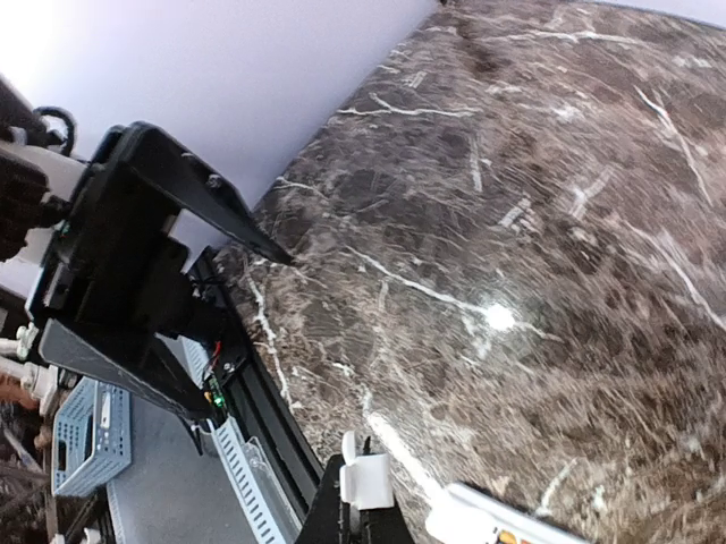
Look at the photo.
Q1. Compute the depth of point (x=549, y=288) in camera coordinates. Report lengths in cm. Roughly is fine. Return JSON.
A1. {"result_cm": 31}

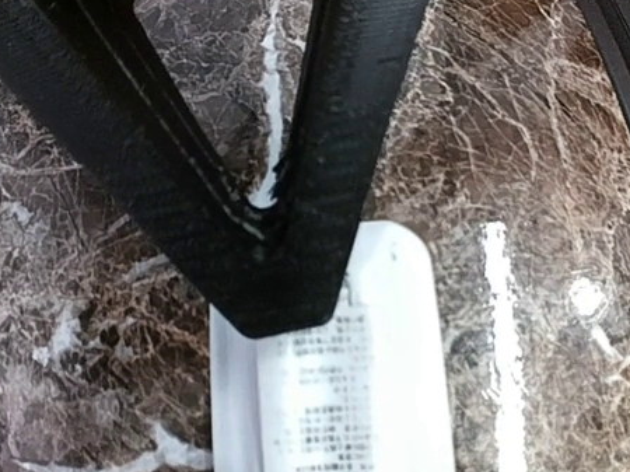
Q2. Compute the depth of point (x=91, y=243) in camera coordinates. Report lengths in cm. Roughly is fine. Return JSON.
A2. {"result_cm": 13}

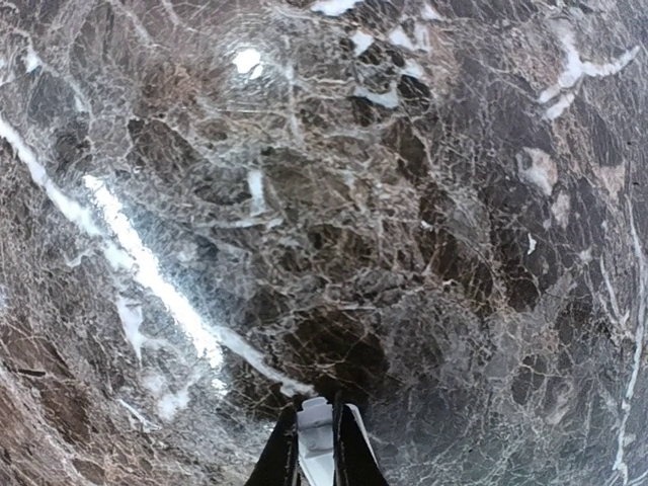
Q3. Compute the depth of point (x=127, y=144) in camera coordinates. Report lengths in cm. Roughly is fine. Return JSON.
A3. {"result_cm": 8}

